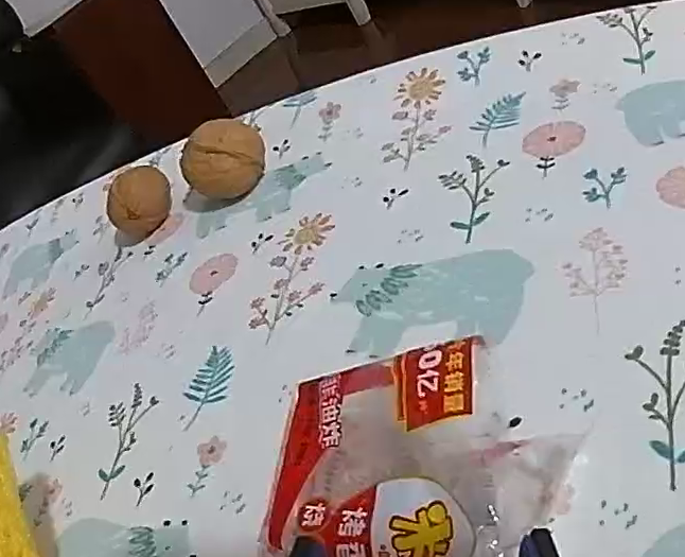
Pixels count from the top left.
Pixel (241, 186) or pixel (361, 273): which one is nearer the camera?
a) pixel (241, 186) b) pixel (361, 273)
b) pixel (361, 273)
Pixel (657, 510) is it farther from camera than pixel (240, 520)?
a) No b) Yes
a) No
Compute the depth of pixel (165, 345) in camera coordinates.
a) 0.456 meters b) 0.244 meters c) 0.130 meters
b) 0.244 meters
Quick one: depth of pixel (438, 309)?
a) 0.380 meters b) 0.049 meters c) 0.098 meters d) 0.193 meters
d) 0.193 meters
